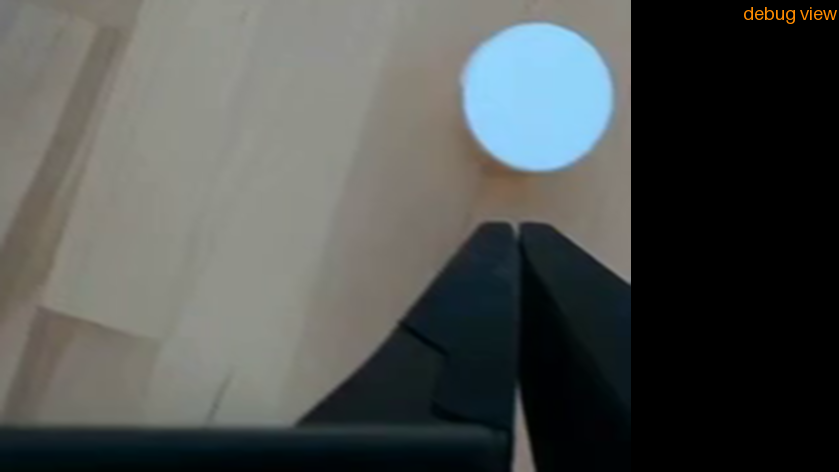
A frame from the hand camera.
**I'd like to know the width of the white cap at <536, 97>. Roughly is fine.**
2 in.

